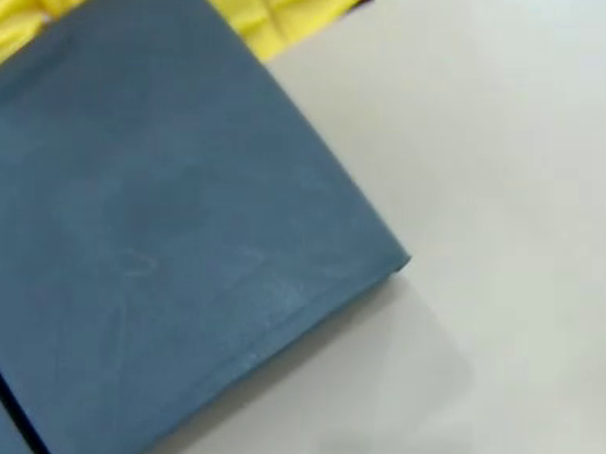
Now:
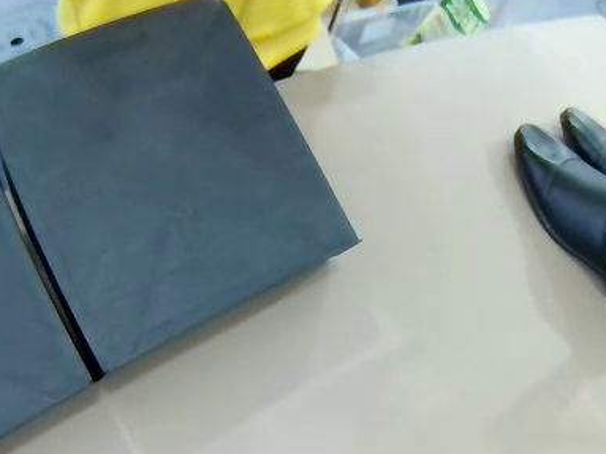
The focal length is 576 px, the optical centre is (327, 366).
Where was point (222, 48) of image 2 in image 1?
[174, 23]
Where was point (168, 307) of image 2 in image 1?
[144, 403]
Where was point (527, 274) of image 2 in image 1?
out of view
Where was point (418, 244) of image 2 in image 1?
[525, 229]
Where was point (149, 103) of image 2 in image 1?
[87, 128]
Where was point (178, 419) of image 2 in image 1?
out of view
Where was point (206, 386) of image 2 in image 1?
out of view
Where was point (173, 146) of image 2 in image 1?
[123, 178]
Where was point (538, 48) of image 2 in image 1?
out of view
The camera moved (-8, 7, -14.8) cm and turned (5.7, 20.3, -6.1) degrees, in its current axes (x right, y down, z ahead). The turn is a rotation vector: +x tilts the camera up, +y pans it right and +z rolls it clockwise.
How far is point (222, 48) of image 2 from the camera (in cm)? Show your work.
In image 1: (174, 23)
Lens distortion: too large to triangulate
Depth ≈ 40.2 cm
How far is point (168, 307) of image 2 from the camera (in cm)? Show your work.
In image 1: (144, 403)
Lens distortion: small
With the camera's turn undone = (144, 403) rotated by (-5.7, -20.3, 6.1) degrees = (-133, 439)
Parallax in x = -133 - 168 = -301 px
Pixels from centre = -133 - 327 = -460 px
Depth = (focal length × move right - pixels from centre × move ahead) / parallax = (576 × (-8) - (-460) × (-14.8)) / (-301) = (-4608 - 6808) / (-301) = -11416 / (-301) = 37.9 cm
